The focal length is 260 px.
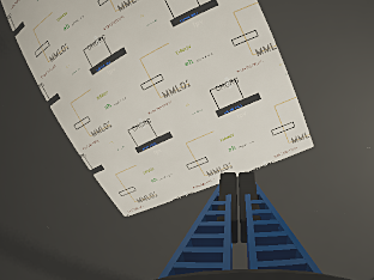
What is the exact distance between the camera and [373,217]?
23.6 cm

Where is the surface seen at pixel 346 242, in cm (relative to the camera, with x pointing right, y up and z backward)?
(18.6, -12.3, -25.6)

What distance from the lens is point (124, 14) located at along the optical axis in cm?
19.4

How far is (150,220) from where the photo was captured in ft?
0.914

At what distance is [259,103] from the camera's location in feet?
0.680

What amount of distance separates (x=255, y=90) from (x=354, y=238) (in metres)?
0.217

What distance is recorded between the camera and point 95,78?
221mm

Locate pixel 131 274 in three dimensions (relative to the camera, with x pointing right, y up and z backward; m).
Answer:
(-0.084, -0.184, -0.330)

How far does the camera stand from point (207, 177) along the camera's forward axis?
244 mm

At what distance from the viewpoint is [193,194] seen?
0.255m

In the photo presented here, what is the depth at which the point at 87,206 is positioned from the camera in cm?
28.5

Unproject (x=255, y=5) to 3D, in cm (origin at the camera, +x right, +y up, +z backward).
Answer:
(4.8, 10.2, -17.6)

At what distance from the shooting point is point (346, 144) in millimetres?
208
